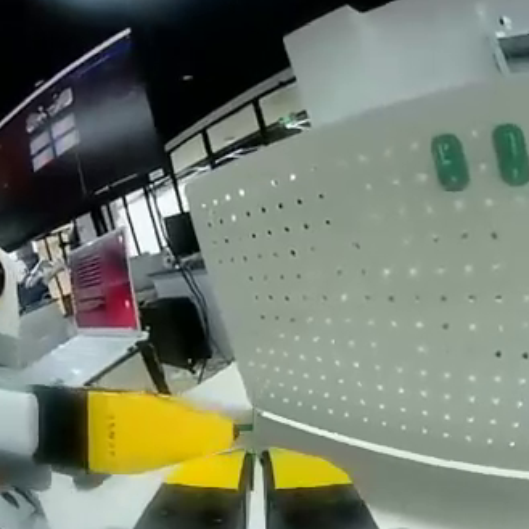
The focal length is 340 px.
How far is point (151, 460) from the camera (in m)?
0.094
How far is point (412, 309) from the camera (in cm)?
28.5
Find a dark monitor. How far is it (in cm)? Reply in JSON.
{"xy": [179, 229], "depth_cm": 290.1}
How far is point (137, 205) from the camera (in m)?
5.449
